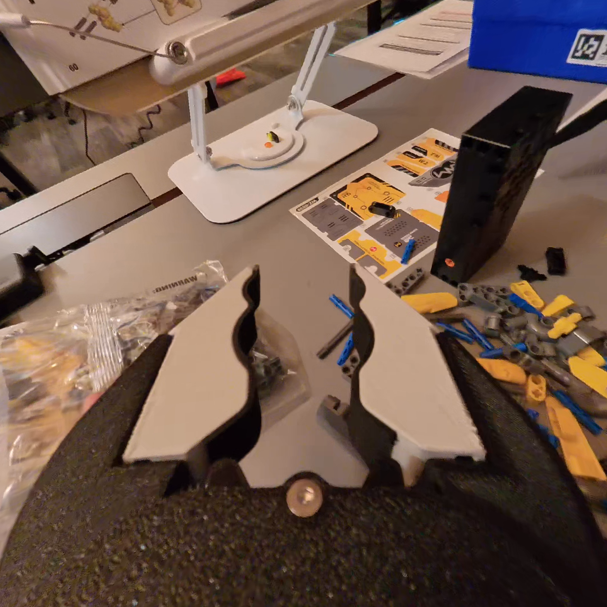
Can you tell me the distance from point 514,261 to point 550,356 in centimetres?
7.7

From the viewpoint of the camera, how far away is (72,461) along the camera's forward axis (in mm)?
62

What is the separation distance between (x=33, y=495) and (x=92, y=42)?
22.9 cm

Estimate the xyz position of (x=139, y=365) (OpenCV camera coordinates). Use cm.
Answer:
(-4.3, 1.6, 8.3)

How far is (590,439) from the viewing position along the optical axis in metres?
0.155

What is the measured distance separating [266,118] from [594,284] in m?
0.404

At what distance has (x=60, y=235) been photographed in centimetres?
35.6

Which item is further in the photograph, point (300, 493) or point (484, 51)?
point (484, 51)

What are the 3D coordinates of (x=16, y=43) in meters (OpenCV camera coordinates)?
(-0.152, -0.138, 0.165)

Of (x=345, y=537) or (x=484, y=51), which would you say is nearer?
(x=345, y=537)

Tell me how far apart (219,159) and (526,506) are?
1.329ft

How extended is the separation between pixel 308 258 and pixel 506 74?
374 mm

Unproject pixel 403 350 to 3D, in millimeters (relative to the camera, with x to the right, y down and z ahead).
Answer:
(28, 13, 87)

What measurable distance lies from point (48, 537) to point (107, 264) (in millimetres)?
308

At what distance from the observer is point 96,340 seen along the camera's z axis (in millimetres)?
197

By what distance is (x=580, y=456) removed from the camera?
0.483ft

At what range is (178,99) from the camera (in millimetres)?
2549

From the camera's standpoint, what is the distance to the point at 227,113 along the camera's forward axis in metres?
0.465

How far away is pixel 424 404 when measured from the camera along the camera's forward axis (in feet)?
0.238

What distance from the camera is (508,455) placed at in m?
0.062

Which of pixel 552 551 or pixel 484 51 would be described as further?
pixel 484 51
